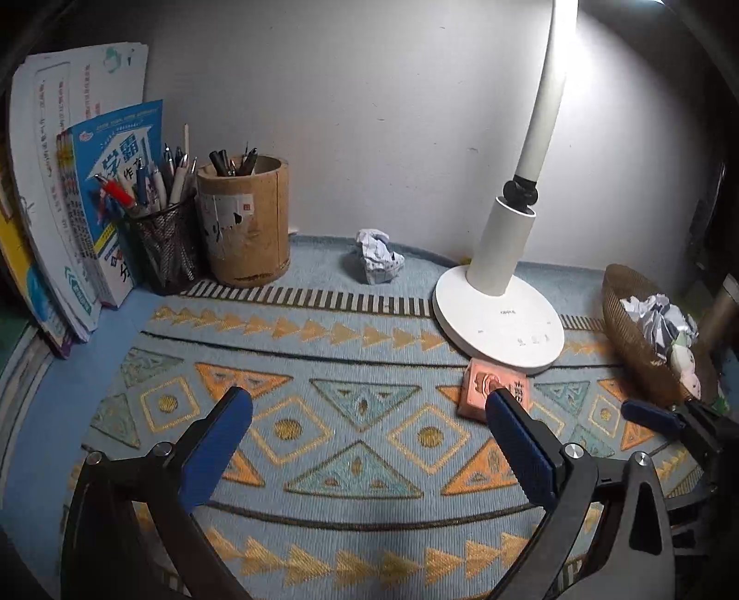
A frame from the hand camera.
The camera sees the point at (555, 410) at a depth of 20.5 cm.
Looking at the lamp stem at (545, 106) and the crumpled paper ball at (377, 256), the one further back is the crumpled paper ball.
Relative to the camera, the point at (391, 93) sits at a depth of 23.2 cm.
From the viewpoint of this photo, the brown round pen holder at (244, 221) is 23.3 cm away.
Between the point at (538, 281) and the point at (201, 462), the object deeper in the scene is the point at (538, 281).
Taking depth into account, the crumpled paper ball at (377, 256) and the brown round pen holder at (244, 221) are 13.7 cm apart.
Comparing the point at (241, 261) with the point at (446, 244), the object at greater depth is the point at (446, 244).
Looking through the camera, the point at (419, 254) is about 35.3 cm away.
